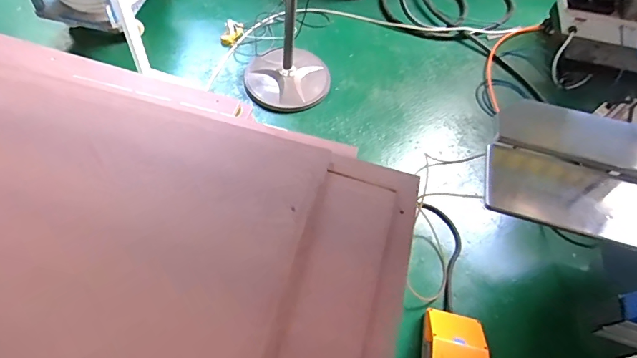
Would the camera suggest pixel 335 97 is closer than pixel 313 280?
No

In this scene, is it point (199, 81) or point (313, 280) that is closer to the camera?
point (313, 280)

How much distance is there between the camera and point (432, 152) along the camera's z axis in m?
2.096

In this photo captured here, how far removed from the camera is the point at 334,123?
2.144 meters

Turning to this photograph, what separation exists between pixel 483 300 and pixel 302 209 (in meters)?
1.306

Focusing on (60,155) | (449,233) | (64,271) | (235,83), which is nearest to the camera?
(64,271)

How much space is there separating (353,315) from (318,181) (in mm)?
218

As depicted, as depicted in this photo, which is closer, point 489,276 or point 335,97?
point 489,276

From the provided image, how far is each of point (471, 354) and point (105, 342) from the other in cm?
122.7

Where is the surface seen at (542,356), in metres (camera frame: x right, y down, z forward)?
(0.804, 0.640, 1.590)

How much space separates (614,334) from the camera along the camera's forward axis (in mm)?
719

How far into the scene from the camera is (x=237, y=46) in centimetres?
235.7

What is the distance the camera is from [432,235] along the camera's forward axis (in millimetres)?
1773

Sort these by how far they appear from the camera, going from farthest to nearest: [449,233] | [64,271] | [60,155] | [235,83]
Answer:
[235,83], [449,233], [60,155], [64,271]

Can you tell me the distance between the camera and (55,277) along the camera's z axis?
58.0 centimetres

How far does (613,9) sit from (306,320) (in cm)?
74.8

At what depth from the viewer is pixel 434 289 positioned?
1.652 m

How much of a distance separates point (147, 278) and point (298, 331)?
235mm

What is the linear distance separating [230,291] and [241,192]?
0.509 ft

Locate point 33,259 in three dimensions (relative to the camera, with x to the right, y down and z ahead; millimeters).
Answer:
(-421, 119, 587)

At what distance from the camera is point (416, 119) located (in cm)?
223.1

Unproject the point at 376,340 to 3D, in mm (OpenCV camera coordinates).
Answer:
(81, 233, 618)

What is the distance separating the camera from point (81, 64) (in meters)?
1.098
